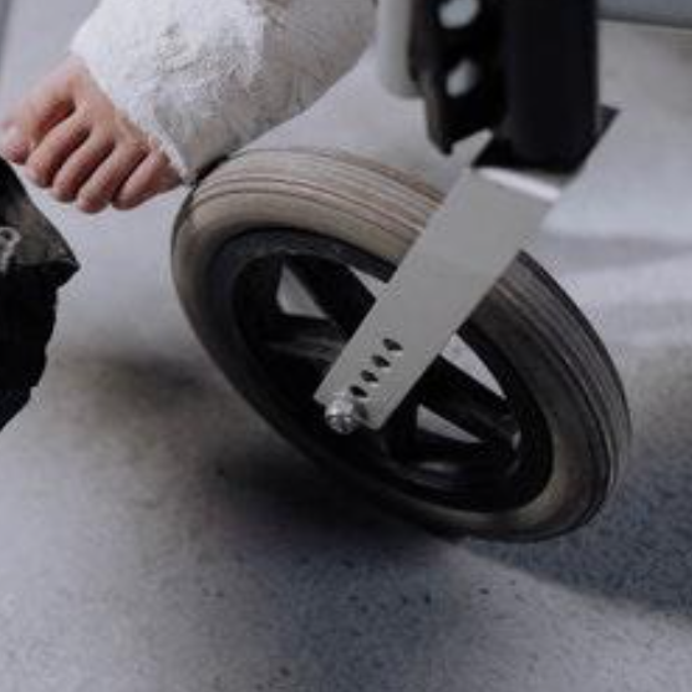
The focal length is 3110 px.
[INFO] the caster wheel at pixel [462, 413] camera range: 1.26 metres.
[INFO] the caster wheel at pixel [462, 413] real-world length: 0.21 metres.
